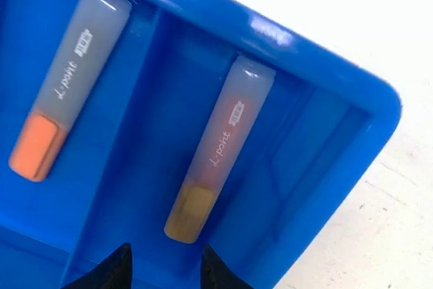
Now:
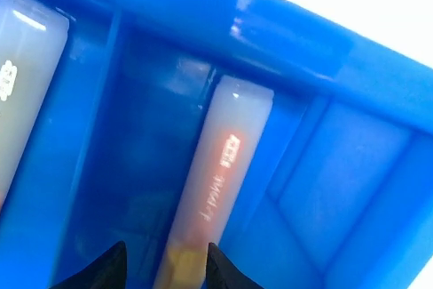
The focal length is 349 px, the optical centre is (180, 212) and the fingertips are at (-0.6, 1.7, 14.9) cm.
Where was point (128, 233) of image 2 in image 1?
[158, 170]
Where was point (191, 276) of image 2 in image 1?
[198, 208]
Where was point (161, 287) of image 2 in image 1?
[174, 215]
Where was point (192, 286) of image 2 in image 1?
[199, 217]
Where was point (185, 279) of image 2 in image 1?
[194, 211]
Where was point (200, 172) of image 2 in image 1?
[214, 127]
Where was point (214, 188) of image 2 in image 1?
[222, 141]
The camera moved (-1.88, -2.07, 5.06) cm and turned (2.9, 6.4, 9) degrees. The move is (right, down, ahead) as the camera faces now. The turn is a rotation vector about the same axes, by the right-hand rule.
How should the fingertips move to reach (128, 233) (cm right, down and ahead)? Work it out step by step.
Match in image 1: (158, 170)
Lens distortion: small
Without the rotation = (158, 170) rotated by (-2.9, -6.4, -9) degrees = (114, 194)
Disparity in y = 194 - 233 = -39 px
Pixels from centre = 194 - 212 = -18 px
Depth = (focal length * move down - pixels from centre * move ahead) / disparity = (349 * (-2.07) - (-18) * 5.06) / (-39) = (-722.43 - (-91.08)) / (-39) = -631.35 / (-39) = 16.2 cm
Right of the camera = (x - centre x) * depth / focal length = (128 - 180) * 16.2 / 349 = -2.4 cm
Down from the camera = (y - centre y) * depth / focal length = (233 - 212) * 16.2 / 349 = 1.0 cm
Offset = (right, down, depth) - fingertips = (-2.4, 1.0, 16.2) - (-0.6, 1.7, 14.9) = (-1.8, -0.7, 1.3) cm
If I closed now, would that point be between the fingertips? maybe
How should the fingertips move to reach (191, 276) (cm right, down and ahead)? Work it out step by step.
Match in image 1: (198, 208)
Lens distortion: small
Without the rotation = (198, 208) rotated by (-2.9, -6.4, -9) degrees = (160, 226)
Disparity in y = 226 - 276 = -50 px
Pixels from centre = 226 - 212 = 14 px
Depth = (focal length * move down - pixels from centre * move ahead) / disparity = (349 * (-2.07) - 14 * 5.06) / (-50) = (-722.43 - 70.84) / (-50) = -793.27 / (-50) = 15.9 cm
Right of the camera = (x - centre x) * depth / focal length = (191 - 180) * 15.9 / 349 = 0.5 cm
Down from the camera = (y - centre y) * depth / focal length = (276 - 212) * 15.9 / 349 = 2.9 cm
Offset = (right, down, depth) - fingertips = (0.5, 2.9, 15.9) - (-0.6, 1.7, 14.9) = (1.1, 1.2, 1.0) cm
If I closed now, would that point be between the fingertips? maybe
